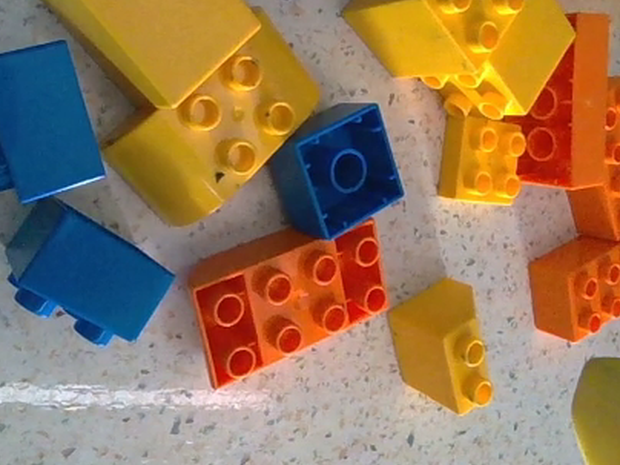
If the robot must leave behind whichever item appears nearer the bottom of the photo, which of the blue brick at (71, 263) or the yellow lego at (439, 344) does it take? the blue brick
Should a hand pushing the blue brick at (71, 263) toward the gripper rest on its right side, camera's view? no
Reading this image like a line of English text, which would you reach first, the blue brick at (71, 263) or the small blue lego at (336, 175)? the blue brick
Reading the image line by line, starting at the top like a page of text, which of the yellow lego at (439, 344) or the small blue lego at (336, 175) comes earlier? the small blue lego
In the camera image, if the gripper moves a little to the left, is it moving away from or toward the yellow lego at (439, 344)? away from
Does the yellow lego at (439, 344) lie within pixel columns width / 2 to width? yes
